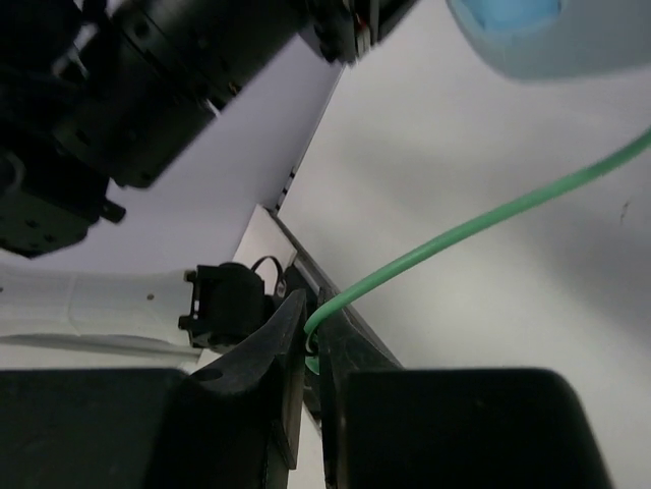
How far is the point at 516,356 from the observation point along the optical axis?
267 millimetres

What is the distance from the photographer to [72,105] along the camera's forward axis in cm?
15.2

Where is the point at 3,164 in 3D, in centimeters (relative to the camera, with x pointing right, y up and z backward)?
(-13.1, 3.4, -16.0)

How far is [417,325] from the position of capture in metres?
0.34

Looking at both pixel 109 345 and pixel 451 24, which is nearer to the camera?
pixel 451 24

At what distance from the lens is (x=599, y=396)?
32 millimetres

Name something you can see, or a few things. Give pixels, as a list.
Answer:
- green cable (509,209)

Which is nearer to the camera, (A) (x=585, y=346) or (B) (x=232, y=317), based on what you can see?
(A) (x=585, y=346)

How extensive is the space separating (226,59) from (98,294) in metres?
0.28

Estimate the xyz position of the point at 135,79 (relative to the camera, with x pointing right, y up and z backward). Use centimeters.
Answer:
(-7.3, 6.4, -15.1)

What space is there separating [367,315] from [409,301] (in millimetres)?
58

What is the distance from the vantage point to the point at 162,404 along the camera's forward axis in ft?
0.13

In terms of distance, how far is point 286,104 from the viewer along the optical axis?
24.66 inches

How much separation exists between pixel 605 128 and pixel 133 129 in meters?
0.28

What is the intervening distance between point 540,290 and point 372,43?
19.1 cm

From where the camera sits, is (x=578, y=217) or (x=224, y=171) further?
(x=224, y=171)

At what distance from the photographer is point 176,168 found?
60.5cm

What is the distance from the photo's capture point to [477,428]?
30 mm
